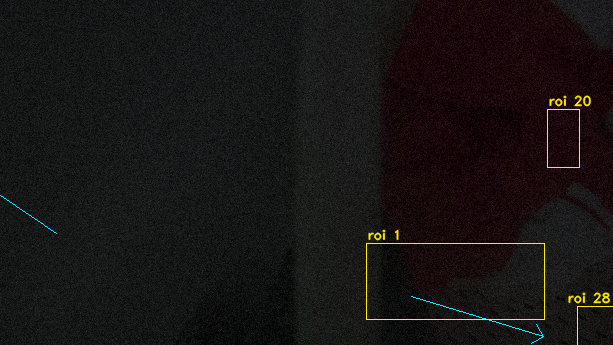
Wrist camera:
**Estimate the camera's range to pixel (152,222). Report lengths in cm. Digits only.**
43.9

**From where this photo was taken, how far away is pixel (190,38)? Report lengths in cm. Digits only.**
40.9

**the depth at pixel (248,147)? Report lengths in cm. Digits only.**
43.4

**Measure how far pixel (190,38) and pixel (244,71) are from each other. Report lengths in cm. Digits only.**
6.5

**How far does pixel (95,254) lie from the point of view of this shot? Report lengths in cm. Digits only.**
44.1

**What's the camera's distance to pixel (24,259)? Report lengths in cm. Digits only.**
43.6

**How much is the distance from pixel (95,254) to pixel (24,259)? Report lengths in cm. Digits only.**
7.8

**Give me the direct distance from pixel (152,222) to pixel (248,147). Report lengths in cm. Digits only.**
14.1

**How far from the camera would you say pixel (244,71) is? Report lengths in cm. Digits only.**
41.8

